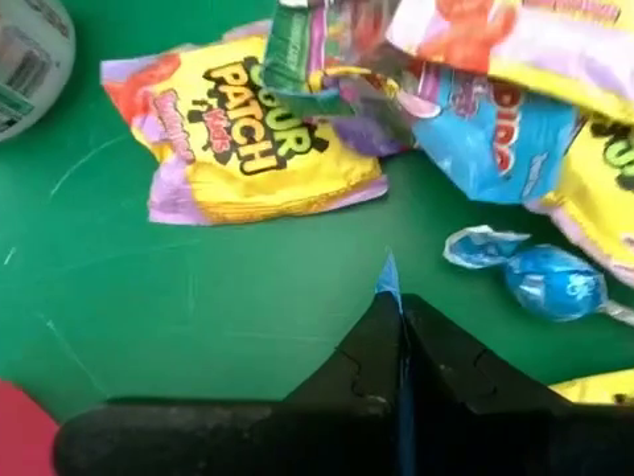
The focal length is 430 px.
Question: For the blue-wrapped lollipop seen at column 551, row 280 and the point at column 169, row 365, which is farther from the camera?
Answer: the point at column 169, row 365

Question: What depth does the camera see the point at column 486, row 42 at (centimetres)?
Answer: 10.6 centimetres

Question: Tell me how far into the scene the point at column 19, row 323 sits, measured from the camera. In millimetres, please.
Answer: 143 millimetres

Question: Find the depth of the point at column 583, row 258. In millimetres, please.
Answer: 115 millimetres

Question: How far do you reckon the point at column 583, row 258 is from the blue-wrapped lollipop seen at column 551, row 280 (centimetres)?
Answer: 1.9 centimetres

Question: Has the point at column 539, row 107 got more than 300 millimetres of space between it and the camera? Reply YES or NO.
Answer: NO

